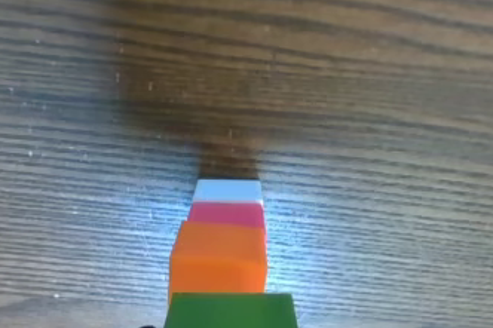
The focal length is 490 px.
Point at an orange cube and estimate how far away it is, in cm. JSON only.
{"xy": [220, 257], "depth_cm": 12.8}
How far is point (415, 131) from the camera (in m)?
0.193
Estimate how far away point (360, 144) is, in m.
0.195
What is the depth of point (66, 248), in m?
0.210
